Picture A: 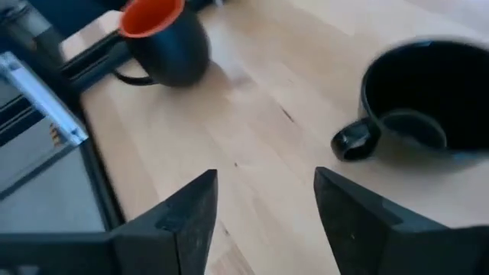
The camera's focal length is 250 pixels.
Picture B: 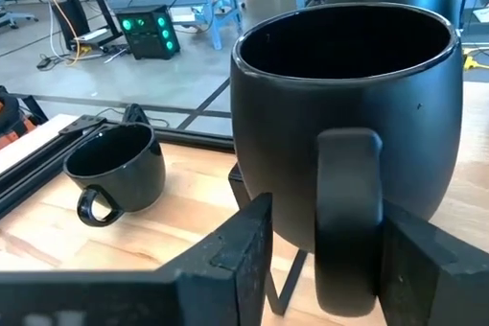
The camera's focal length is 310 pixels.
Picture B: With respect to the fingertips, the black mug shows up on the left side of the frame.
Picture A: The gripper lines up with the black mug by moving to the right.
